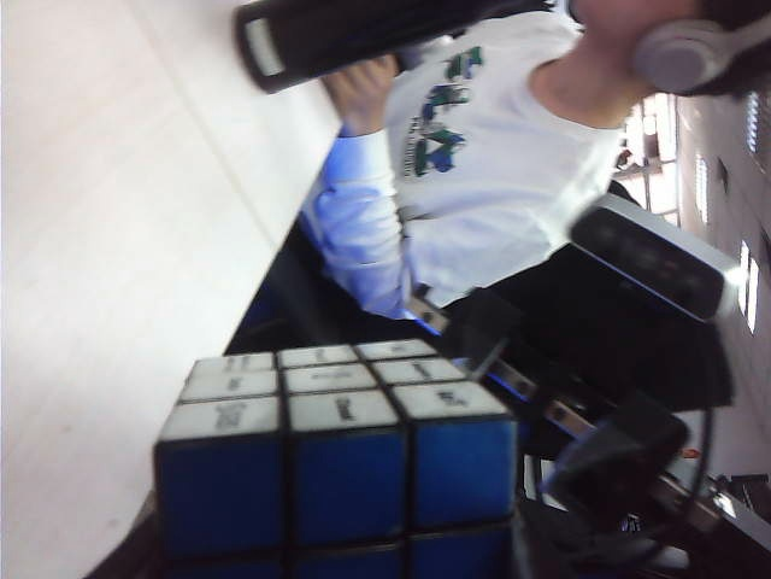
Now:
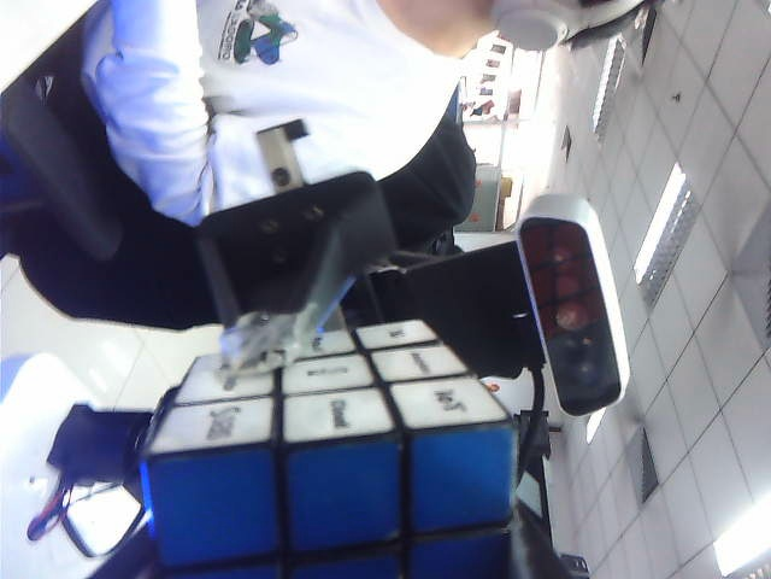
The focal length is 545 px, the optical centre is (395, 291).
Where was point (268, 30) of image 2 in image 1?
[439, 144]
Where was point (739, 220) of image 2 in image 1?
out of view
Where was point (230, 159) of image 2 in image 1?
[423, 257]
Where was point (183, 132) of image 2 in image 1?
[383, 241]
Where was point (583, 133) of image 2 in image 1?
[740, 161]
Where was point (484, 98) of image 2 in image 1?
[620, 149]
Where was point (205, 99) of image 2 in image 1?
[396, 211]
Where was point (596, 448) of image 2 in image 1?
out of view
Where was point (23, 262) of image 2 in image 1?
hidden
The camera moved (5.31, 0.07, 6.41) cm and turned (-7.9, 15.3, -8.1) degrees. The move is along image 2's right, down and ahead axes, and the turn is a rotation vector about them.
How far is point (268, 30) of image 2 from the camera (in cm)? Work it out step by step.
Match in image 1: (439, 144)
Lens distortion: small
Without the rotation = (439, 144) rotated by (7.9, -15.3, 8.1) degrees = (318, 55)
Shift in x = 318 − 268 = 50 px
Pixels from centre = 318 − 395 = -77 px
Depth = (focal length × move right − pixels from centre × move ahead) / shift = (545 × 5.31 − (-77) × 6.41) / 50 = (2893.95 − (-493.57)) / 50 = 3387.52 / 50 = 67.8 cm
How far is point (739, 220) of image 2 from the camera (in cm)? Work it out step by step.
Match in image 1: out of view, so can't triangulate
Estimated depth ≈ 264.6 cm
